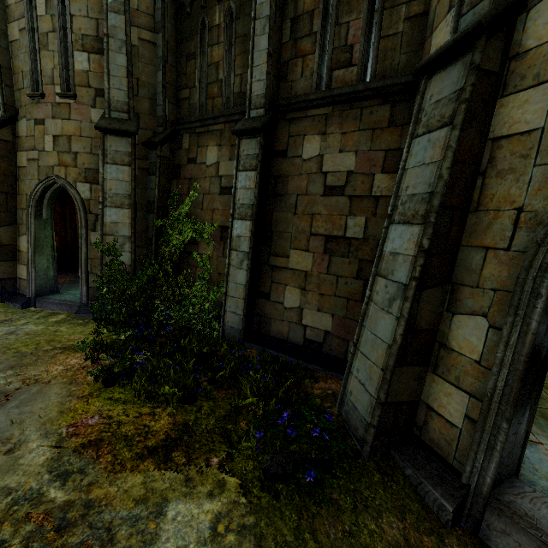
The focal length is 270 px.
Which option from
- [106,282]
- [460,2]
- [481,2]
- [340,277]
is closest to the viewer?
[481,2]

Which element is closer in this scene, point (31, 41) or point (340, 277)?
point (340, 277)

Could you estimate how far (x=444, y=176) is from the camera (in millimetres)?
3174

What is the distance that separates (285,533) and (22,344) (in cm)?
667

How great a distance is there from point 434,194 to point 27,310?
11045 mm

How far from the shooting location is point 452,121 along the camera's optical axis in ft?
10.5

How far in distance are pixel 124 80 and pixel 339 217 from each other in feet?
23.4

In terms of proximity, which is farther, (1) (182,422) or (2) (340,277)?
(2) (340,277)

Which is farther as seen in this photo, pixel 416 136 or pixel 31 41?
pixel 31 41

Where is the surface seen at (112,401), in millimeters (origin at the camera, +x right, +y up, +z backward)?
(-2628, -2070, -4461)

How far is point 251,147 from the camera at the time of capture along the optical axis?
6.38 meters

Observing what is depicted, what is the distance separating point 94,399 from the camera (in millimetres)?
4473

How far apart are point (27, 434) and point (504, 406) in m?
5.91

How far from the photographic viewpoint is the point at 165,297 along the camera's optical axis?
838 cm

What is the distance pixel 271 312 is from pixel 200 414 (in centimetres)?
306

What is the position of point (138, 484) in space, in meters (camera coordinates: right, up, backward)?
(-1.55, -2.40, -3.12)

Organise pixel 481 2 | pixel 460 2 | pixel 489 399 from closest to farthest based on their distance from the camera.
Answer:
pixel 489 399, pixel 481 2, pixel 460 2

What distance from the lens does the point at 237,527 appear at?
9.10 feet

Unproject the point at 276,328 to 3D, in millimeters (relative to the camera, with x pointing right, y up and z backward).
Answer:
(53, -1353, -6816)

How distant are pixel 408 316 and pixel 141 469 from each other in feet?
12.3

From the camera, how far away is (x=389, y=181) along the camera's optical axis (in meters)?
5.39

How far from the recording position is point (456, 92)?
10.5 ft

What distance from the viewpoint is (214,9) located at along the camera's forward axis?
7270 millimetres
